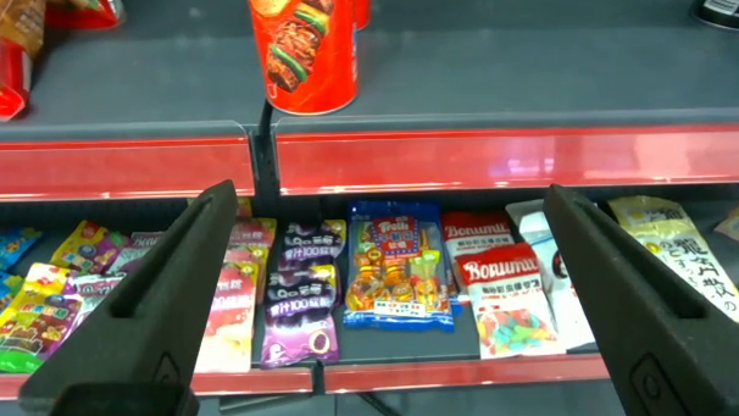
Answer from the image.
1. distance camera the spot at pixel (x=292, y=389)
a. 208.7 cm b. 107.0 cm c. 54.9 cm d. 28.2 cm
c
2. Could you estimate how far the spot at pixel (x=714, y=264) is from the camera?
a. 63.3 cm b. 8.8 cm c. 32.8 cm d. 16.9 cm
a
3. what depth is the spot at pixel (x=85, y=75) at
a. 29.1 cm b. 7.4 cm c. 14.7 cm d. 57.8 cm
a
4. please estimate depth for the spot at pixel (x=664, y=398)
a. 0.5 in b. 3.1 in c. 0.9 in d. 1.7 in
b
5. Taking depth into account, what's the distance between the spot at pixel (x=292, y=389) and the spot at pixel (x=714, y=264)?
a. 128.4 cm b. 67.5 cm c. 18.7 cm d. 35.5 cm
b
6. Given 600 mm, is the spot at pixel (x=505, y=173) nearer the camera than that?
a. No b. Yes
b
